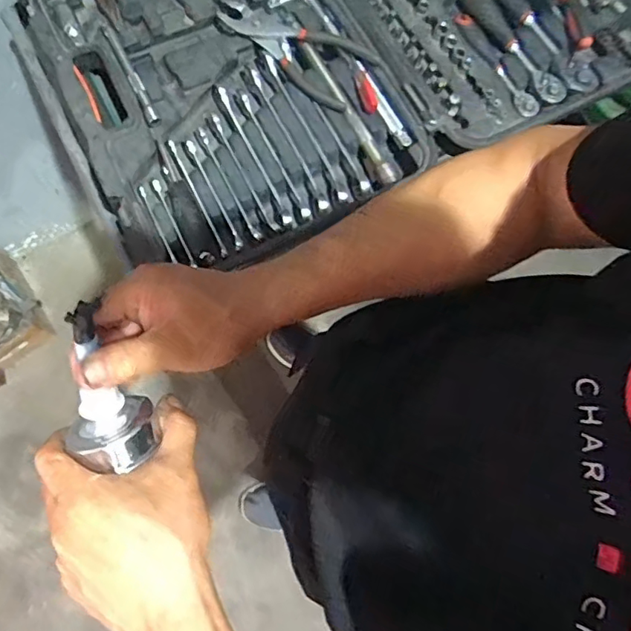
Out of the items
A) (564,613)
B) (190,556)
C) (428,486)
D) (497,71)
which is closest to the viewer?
(564,613)

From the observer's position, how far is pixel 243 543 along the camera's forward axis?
1.41 m

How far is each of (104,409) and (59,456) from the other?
0.04 meters

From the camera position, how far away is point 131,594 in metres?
0.29

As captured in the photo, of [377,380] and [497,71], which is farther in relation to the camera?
[497,71]

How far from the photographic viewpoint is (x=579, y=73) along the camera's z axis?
0.67 meters

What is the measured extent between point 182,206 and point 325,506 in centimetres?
30.1

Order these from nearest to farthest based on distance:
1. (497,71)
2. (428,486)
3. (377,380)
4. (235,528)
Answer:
(428,486)
(377,380)
(497,71)
(235,528)

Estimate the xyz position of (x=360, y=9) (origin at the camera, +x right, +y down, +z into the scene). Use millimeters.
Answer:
(55, -380, 633)

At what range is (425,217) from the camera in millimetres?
378

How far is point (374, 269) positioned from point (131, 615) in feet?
0.80

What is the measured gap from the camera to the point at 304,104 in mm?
600

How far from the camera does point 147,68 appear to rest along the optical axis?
0.57 m

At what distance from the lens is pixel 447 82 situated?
62.7cm

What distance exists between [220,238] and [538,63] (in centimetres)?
44.3

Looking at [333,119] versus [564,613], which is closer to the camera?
[564,613]

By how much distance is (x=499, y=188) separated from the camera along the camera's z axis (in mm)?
384

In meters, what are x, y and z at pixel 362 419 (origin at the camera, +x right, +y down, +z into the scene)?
(0.031, 0.075, 0.434)

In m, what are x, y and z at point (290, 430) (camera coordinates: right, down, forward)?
(-0.026, 0.098, 0.493)

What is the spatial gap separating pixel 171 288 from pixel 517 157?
253mm

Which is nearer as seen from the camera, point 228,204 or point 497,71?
point 228,204

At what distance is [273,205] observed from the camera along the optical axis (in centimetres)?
57.9

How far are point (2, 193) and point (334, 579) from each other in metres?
1.11
